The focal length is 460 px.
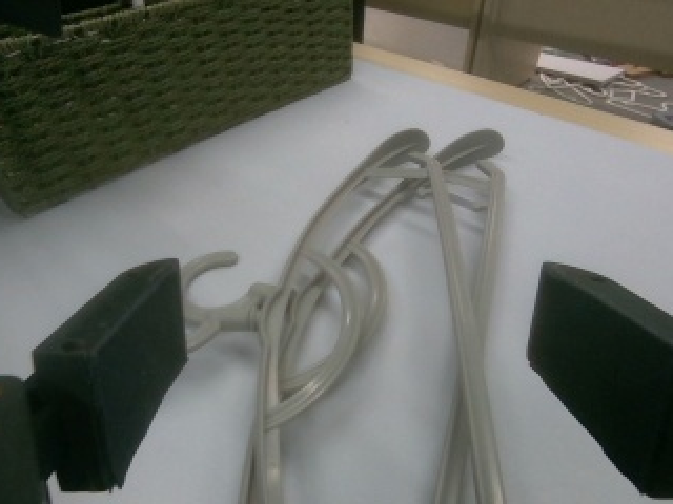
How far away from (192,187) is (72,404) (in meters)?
0.326

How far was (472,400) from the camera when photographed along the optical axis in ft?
0.697

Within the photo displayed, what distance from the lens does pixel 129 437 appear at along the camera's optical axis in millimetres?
72

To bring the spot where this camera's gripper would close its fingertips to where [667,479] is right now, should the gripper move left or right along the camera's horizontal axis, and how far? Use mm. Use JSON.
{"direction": "right", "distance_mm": 48}

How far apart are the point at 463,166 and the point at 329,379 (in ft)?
0.778

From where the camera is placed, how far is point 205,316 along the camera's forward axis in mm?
261

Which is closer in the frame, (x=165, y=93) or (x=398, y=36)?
(x=165, y=93)

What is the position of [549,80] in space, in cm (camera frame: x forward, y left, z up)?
(219.9, -100.6, 81.0)

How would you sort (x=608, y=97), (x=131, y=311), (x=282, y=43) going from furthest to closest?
(x=608, y=97) > (x=282, y=43) > (x=131, y=311)

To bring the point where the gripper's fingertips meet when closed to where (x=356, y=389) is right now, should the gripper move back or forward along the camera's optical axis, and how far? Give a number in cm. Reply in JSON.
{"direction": "forward", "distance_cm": 12.0}

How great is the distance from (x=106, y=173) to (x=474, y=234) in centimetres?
29.4

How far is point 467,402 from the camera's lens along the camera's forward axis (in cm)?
21.4

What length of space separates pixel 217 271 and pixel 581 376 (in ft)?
0.799

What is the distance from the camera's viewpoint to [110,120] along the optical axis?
35.1cm

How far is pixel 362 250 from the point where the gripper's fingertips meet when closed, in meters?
0.184

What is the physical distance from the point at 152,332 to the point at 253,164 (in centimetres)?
32.9

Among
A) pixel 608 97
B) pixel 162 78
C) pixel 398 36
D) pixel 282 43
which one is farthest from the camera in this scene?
pixel 398 36

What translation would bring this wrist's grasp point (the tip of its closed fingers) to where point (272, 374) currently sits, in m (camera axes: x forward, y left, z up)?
(0.109, 0.035, -0.054)

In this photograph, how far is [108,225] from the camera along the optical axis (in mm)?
333

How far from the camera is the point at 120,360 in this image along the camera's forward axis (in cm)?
7.0

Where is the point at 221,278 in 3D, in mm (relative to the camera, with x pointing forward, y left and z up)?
(293, 74, -17)

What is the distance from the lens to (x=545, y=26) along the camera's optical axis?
161.0cm

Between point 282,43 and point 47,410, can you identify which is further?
point 282,43

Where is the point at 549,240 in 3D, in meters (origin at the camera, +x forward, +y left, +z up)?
(0.319, -0.145, 0.008)

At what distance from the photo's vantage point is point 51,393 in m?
0.063

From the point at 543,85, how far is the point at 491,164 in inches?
83.86
